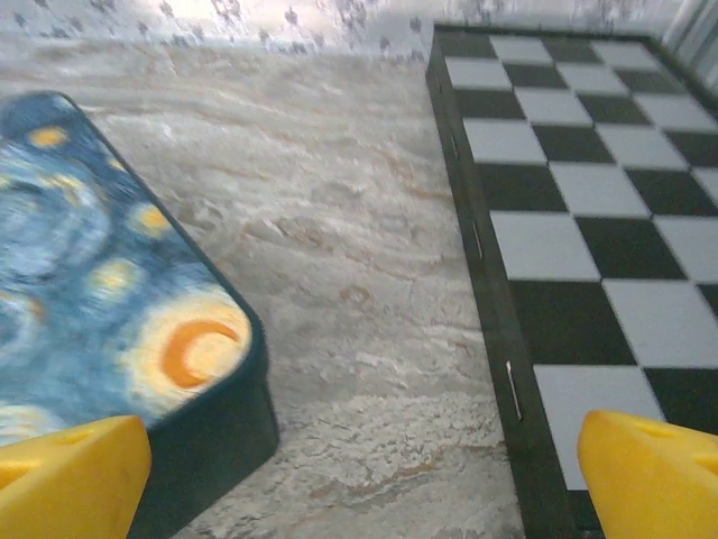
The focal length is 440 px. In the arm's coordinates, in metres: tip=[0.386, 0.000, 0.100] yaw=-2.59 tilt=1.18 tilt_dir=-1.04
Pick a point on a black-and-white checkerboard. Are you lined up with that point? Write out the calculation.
Black-and-white checkerboard: at (583, 213)
Where the gripper would land if lowered vertically: (354, 527)
Offset right in the image ≈ 0.108 m
Offset up in the image ≈ 0.122 m
Image right, in the arm's axes = (cos(yaw), sin(yaw)) = (cos(-2.59), sin(-2.59)) = (-0.852, -0.524)
Image up, in the arm's axes = (-sin(yaw), cos(yaw)) = (0.524, -0.852)
Move = offset right * image right + offset up * image up = 0.108 * (-0.852, -0.524) + 0.122 * (0.524, -0.852) = (-0.028, -0.161) m
Target = tip + move = (0.386, 0.000) + (-0.028, -0.161) = (0.358, -0.161) m
Distance to move = sqrt((-0.028)^2 + (-0.161)^2) = 0.163 m
Lined up (within 0.02 m)? 0.163 >= 0.02, so no
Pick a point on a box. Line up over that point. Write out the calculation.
Box: at (101, 303)
Where the gripper would land if lowered vertically: (354, 527)
Offset right in the image ≈ -0.073 m
Offset up in the image ≈ 0.039 m
Image right, in the arm's axes = (cos(yaw), sin(yaw)) = (cos(-2.59), sin(-2.59)) = (-0.852, -0.524)
Image up, in the arm's axes = (-sin(yaw), cos(yaw)) = (0.524, -0.852)
Move = offset right * image right + offset up * image up = -0.073 * (-0.852, -0.524) + 0.039 * (0.524, -0.852) = (0.083, 0.005) m
Target = tip + move = (0.386, 0.000) + (0.083, 0.005) = (0.469, 0.005) m
Distance to move = sqrt(0.083^2 + 0.005^2) = 0.083 m
Already lined up (within 0.02 m)? 0.083 >= 0.02, so no
